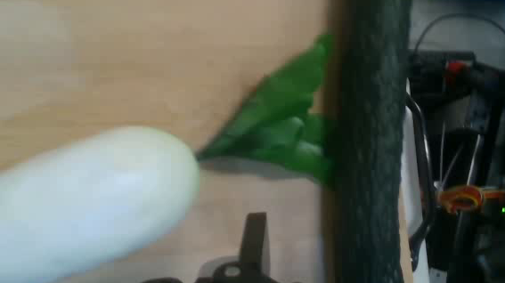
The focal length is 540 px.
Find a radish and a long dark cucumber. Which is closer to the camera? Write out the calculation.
Radish: pixel (88, 211), depth ≈ 22.4 cm
Long dark cucumber: pixel (374, 125), depth ≈ 26.3 cm
Compare the depths: 22.4 < 26.3
Closer to the camera: radish
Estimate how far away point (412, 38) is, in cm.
83.4
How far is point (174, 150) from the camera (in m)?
0.25
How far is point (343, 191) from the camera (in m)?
0.27
